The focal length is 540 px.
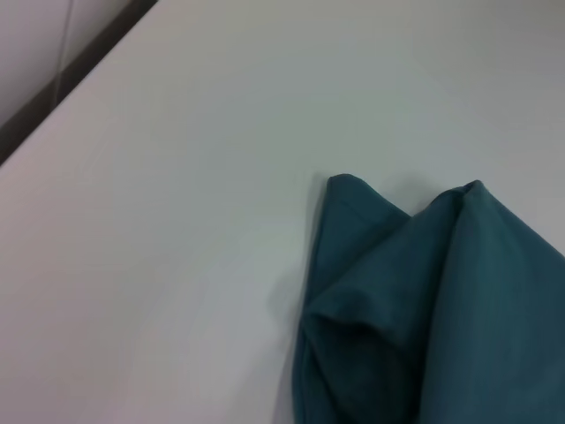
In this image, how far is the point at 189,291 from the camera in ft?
0.986

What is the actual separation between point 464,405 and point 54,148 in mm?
268

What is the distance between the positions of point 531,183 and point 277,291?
25.8cm

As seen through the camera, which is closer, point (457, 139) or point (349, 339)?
point (349, 339)

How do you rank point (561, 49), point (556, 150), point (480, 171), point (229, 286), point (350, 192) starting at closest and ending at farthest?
point (229, 286) → point (350, 192) → point (480, 171) → point (556, 150) → point (561, 49)

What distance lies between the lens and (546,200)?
0.444 metres

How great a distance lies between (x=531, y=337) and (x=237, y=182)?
0.686ft

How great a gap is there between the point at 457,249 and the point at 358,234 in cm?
6.7

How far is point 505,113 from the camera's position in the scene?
1.659 feet

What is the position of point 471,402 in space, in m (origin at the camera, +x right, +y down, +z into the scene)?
(0.105, 0.101, 0.293)

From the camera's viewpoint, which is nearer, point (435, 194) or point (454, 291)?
point (454, 291)

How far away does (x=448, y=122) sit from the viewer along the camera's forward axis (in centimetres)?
45.7

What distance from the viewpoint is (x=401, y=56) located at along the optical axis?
0.496m

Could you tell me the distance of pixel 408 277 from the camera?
33.3cm

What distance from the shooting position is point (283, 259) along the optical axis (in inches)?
13.19

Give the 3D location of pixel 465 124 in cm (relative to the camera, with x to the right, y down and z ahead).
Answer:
(16.2, -7.8, 46.6)

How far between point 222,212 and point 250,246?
0.028 m

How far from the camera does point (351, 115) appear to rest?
0.407 meters

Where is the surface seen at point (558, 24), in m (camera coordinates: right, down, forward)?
(0.390, -0.266, 0.751)

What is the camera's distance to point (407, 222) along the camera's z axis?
36.2 cm

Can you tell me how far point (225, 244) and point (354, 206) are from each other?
0.307 ft

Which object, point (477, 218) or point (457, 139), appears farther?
point (457, 139)

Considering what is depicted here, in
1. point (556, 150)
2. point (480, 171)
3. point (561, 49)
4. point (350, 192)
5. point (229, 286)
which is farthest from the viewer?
point (561, 49)
